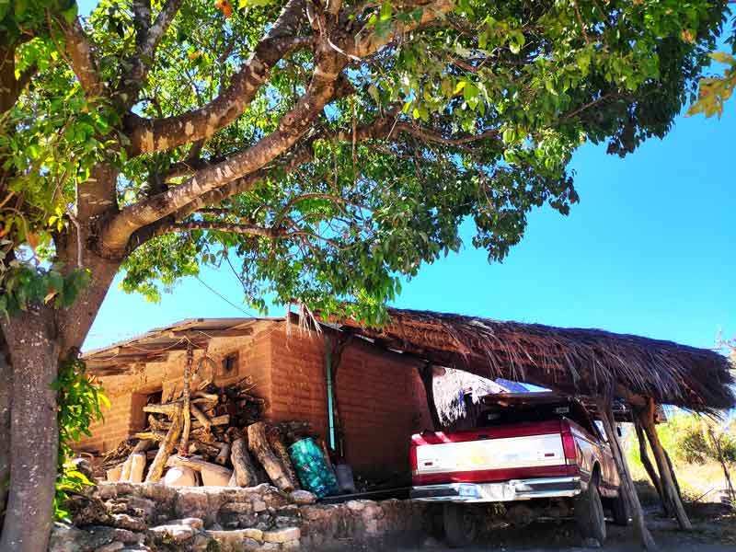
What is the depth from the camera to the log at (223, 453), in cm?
940.6
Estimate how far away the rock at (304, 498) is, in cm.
732.4
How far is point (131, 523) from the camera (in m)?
5.254
